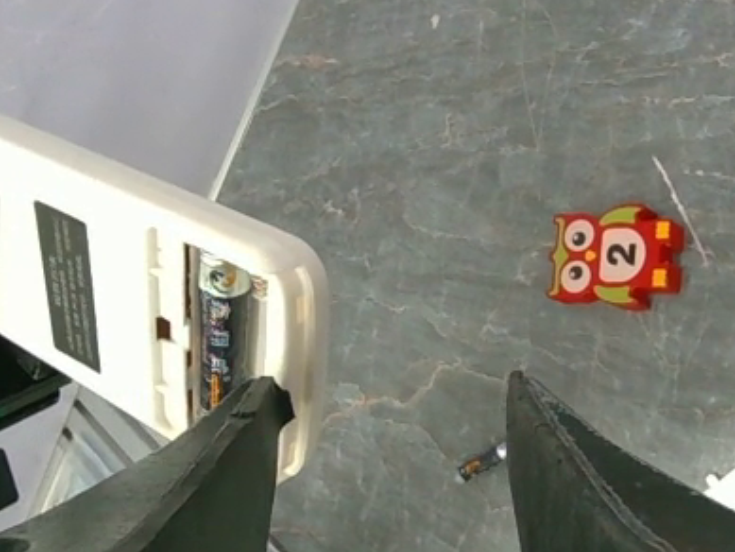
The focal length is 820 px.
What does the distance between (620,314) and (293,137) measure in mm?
310

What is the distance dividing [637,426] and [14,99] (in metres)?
0.51

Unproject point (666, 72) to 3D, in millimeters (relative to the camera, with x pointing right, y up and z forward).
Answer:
(166, 113, 450)

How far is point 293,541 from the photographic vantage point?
0.56 m

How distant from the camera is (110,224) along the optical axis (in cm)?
16.3

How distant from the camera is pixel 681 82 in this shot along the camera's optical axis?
443mm

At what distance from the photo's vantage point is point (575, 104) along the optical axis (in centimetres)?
48.4

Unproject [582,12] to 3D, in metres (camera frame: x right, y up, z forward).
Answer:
(0.131, 0.159, 0.493)

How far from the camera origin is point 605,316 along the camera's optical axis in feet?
1.46

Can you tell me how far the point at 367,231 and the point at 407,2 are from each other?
169 millimetres

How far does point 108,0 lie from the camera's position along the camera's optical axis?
2.133ft

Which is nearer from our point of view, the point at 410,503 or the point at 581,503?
the point at 581,503

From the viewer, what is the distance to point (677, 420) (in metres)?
0.41

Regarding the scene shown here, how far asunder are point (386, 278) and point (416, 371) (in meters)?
0.07

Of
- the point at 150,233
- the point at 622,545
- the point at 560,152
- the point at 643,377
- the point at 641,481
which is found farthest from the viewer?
the point at 560,152

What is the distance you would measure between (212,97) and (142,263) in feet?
1.97

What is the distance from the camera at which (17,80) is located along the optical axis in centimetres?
62.8

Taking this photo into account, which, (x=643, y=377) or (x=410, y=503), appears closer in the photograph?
(x=643, y=377)

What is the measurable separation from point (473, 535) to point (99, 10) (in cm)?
48.2

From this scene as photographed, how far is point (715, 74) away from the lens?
431mm

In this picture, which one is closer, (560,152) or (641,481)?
(641,481)

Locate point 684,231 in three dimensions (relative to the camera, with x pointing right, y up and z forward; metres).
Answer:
(0.168, 0.023, 0.425)

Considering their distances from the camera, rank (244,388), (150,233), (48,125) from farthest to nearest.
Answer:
(48,125) > (150,233) > (244,388)
